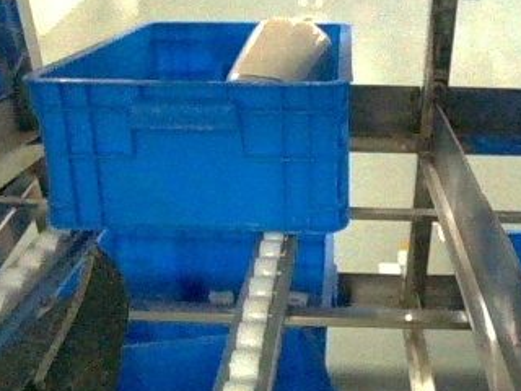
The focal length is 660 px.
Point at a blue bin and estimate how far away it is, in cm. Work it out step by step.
Position in the image: (157, 142)
Opposite edges: (41, 127), (347, 127)
Span in pixels = 347 - 41 = 306 px
Real span: about 30.3 cm
Distance from the camera = focal length * real span / span in pixels = 660 * 30.3 / 306 = 65.4 cm
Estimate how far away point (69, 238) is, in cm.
69.2
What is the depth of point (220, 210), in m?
0.68
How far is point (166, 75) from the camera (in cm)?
101.7
